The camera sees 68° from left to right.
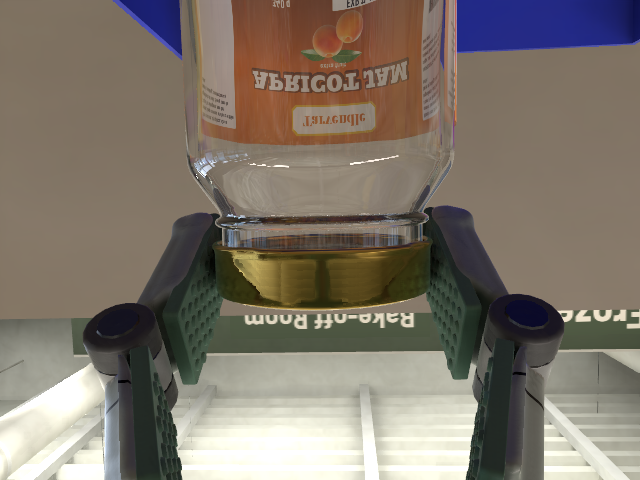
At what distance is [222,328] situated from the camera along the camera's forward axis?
3.607 meters

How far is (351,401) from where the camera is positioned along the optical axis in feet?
30.312

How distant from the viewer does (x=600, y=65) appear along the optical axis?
0.471 meters

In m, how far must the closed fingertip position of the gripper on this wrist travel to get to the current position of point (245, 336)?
3.584

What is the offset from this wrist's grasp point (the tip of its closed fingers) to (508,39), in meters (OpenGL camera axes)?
(0.116, 0.131, -0.156)

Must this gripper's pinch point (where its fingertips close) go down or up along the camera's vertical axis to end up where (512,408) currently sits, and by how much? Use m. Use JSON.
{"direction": "down", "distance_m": 0.021}

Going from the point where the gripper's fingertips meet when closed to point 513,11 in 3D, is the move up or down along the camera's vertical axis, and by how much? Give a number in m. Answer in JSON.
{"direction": "up", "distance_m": 0.148}

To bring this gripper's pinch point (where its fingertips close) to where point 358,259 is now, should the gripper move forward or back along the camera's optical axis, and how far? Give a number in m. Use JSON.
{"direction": "back", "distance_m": 0.031}

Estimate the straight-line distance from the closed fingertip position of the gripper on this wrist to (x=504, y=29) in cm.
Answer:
23.7

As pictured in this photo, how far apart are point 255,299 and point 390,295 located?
0.031 m

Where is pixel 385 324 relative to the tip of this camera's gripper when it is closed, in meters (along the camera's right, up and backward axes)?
(0.488, -0.623, -3.393)

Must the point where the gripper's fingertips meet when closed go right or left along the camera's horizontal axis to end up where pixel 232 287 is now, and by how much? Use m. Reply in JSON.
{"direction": "left", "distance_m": 0.022}

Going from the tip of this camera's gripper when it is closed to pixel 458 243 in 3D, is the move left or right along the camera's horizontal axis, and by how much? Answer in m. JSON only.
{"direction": "right", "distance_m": 0.034}

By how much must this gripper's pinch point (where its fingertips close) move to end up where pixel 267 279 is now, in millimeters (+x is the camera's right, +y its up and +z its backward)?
(-13, -2, 29)

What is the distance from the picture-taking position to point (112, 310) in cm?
10.4

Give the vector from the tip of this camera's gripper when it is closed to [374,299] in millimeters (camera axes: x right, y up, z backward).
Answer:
(12, -6, 29)

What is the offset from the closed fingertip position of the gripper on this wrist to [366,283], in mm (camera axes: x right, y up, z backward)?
(10, -2, 30)

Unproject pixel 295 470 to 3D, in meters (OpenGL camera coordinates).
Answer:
(-0.352, -3.314, -6.798)
